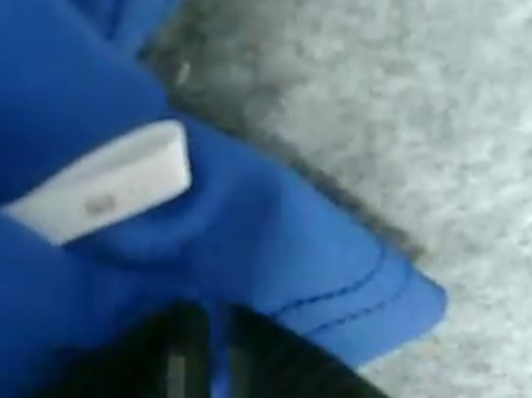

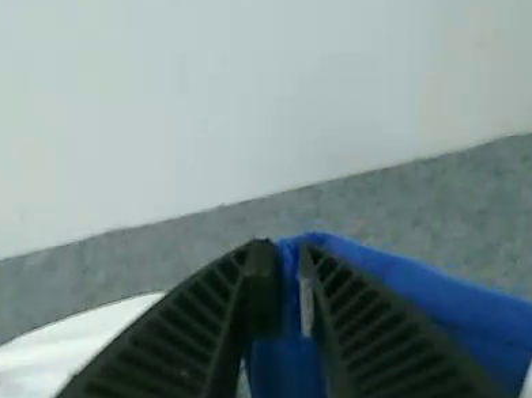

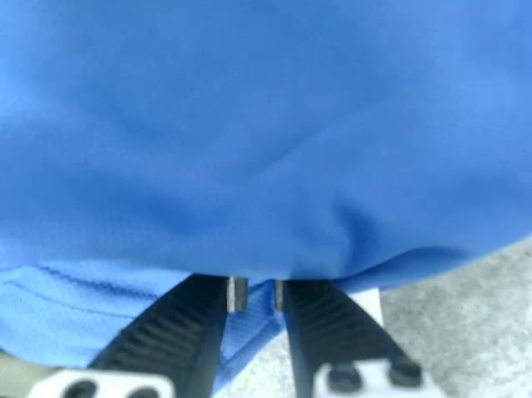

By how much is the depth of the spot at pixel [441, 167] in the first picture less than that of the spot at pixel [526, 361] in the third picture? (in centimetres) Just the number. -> 3.4
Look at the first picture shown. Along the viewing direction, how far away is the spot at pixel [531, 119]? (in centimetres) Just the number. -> 11.4
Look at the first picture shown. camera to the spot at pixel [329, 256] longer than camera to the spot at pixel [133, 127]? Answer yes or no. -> yes
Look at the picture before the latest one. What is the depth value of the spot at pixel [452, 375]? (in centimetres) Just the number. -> 9.1
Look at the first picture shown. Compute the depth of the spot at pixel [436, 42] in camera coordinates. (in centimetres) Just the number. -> 10.3
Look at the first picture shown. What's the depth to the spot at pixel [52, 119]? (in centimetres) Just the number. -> 9.1
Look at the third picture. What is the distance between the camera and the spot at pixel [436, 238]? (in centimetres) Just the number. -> 11.1
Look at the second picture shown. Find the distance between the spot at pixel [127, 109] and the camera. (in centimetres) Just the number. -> 54.9
